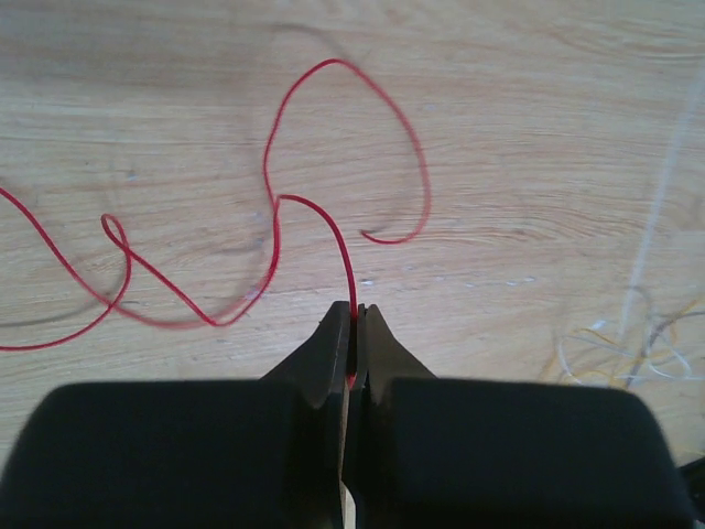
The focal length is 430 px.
<question>In this picture, how far from the camera is the point at [412, 497]? A rough figure will do.</question>
<answer>The camera is 3 cm from the point at [412, 497].</answer>
<question>What's the length of the vector from the point at [412, 497] to the point at [532, 24]? A rough figure will do.</question>
<answer>About 27 cm apart.</answer>
<question>how far the point at [389, 180] from the point at [413, 64]
A rough figure will do.</question>
<answer>6 cm</answer>
